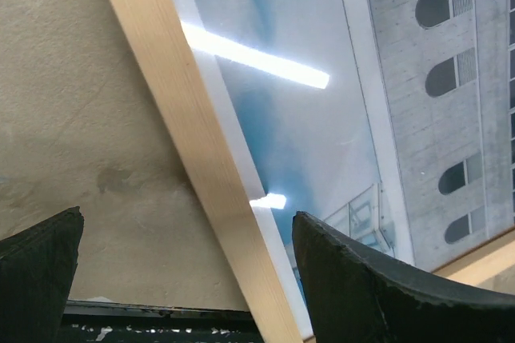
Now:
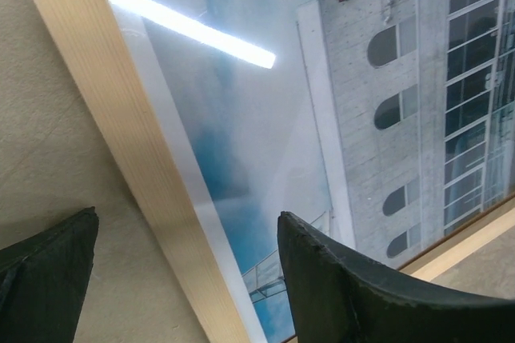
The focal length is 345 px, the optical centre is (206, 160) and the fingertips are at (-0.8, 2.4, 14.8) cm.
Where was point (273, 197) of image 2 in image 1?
[316, 165]
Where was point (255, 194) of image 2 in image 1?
[298, 160]
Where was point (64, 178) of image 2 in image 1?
[115, 128]
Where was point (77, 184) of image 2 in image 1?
[126, 135]
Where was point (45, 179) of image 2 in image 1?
[98, 128]
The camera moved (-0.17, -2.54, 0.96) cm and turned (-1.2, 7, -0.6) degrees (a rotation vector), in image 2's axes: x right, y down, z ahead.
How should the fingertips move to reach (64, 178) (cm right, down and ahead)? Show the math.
Match in image 1: (115, 128)
Lens distortion: small
Corrected for the turn = (115, 128) rotated by (1.2, -7, 0.6) degrees = (68, 118)
Disparity in y = 118 - 178 = -60 px
Pixels from centre = 118 - 160 = -42 px
Depth = (focal length × move down - pixels from centre × move ahead) / disparity = (345 × (-2.54) - (-42) × 0.96) / (-60) = (-876.3 - (-40.32)) / (-60) = -835.98 / (-60) = 13.9 cm
Right of the camera = (x - centre x) × depth / focal length = (64 - 206) × 13.9 / 345 = -5.7 cm
Down from the camera = (y - centre y) × depth / focal length = (178 - 160) × 13.9 / 345 = 0.7 cm
From the fingertips = (right, down, depth) - fingertips = (-5.7, 0.7, 13.9) - (-0.8, 2.4, 14.8) = (-4.9, -1.7, -0.9) cm
If I closed now, would that point be between the fingertips? maybe
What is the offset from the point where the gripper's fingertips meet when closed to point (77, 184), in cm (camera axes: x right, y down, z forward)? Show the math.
Match in image 1: (126, 135)
Lens distortion: small
Corrected for the turn = (126, 135) rotated by (1.2, -7, 0.6) degrees = (80, 126)
Disparity in y = 126 - 184 = -58 px
Pixels from centre = 126 - 160 = -34 px
Depth = (focal length × move down - pixels from centre × move ahead) / disparity = (345 × (-2.54) - (-34) × 0.96) / (-58) = (-876.3 - (-32.64)) / (-58) = -843.66 / (-58) = 14.5 cm
Right of the camera = (x - centre x) × depth / focal length = (77 - 206) × 14.5 / 345 = -5.4 cm
Down from the camera = (y - centre y) × depth / focal length = (184 - 160) × 14.5 / 345 = 1.0 cm
From the fingertips = (right, down, depth) - fingertips = (-5.4, 1.0, 14.5) - (-0.8, 2.4, 14.8) = (-4.6, -1.4, -0.3) cm
If I closed now, would that point be between the fingertips? maybe
